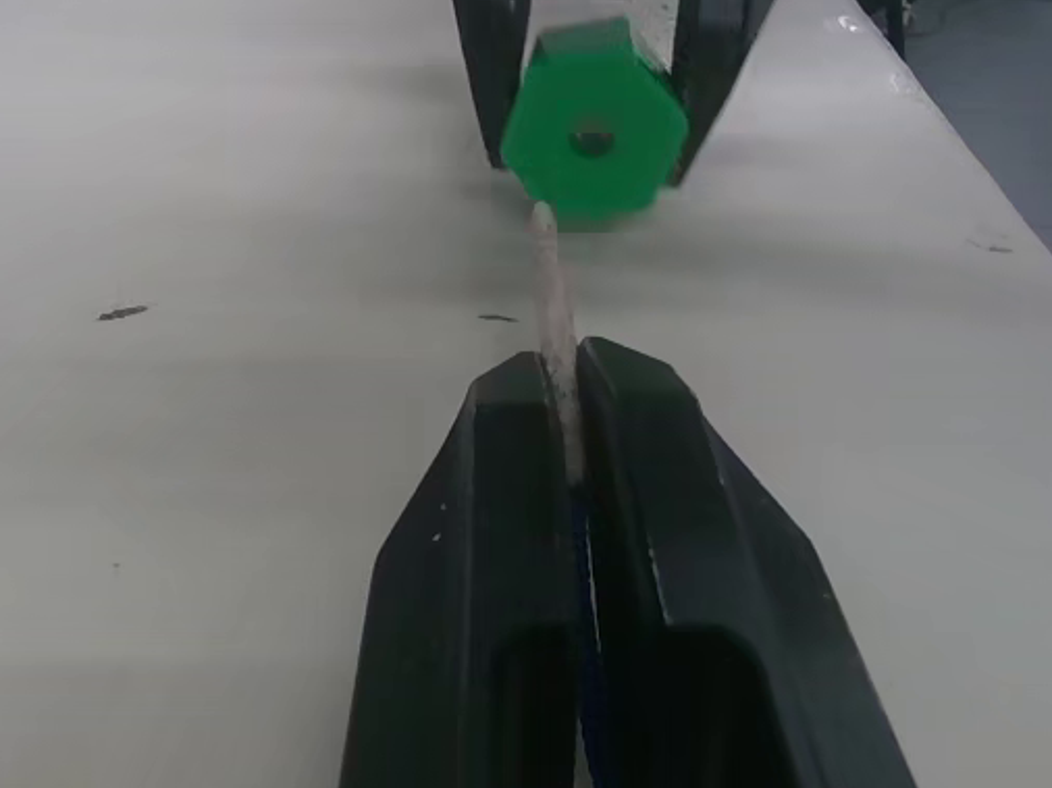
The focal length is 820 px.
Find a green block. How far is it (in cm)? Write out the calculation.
Position in the image: (595, 134)
Endpoints: (568, 215), (629, 31)
Apparent size = √((629 − 568)² + (215 − 31)²) = 194 px
Real size ≈ 3.2 cm
Distance = focal length × real size ÷ apparent size = 820 × 3.2 ÷ 194 = 13.5 cm
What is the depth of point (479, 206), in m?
0.160
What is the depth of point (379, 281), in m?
0.142
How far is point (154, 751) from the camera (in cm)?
8.5
